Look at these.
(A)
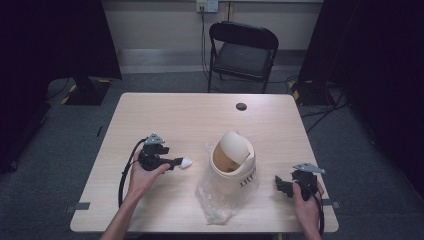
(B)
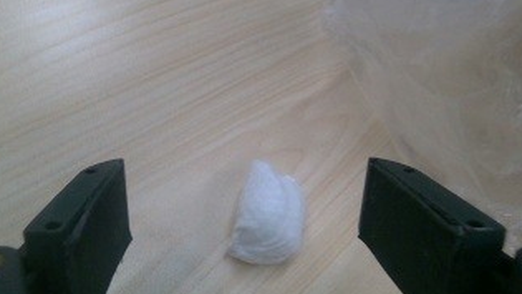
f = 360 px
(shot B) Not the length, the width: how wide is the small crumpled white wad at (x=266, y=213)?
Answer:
~29 millimetres.
